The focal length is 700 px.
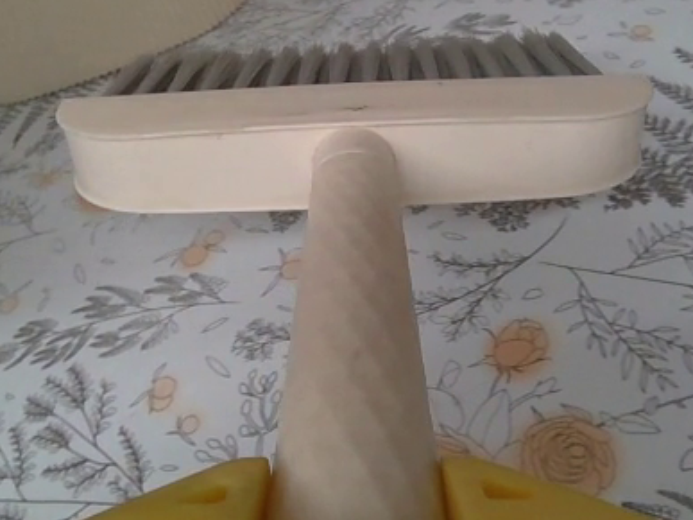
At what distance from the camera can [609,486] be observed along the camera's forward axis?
7.87 inches

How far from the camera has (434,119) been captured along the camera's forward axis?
0.165 meters

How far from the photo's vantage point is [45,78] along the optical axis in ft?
1.286

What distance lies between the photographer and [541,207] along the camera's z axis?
26.1 centimetres

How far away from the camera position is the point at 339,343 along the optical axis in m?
0.102

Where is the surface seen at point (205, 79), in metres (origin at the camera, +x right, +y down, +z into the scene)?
(-0.042, -0.054, 0.207)

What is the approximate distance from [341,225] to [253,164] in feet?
0.160

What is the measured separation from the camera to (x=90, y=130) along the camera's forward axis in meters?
0.172

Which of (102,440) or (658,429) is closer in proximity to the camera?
(658,429)

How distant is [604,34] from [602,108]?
16.1cm

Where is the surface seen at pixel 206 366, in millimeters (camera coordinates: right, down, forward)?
(-52, 39, 262)

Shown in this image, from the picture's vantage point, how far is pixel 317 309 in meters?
0.112

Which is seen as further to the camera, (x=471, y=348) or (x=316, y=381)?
(x=471, y=348)

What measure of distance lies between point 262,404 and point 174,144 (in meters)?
0.111

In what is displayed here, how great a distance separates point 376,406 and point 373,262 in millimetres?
34

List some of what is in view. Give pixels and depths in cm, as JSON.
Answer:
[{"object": "cream brush", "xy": [351, 146], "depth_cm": 15.9}]

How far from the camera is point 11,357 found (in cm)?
29.1

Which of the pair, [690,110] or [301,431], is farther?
[690,110]
